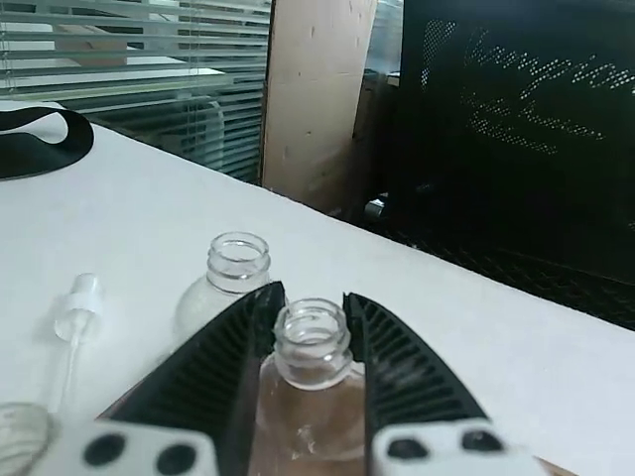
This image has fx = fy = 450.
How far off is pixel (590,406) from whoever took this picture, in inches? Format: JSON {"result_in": 11.2}
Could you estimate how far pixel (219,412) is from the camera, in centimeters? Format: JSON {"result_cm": 8.8}
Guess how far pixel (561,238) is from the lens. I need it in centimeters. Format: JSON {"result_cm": 50.8}
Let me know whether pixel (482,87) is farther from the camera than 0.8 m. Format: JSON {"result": false}
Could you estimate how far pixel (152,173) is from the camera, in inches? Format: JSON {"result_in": 17.8}
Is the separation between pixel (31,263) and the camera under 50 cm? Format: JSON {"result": true}
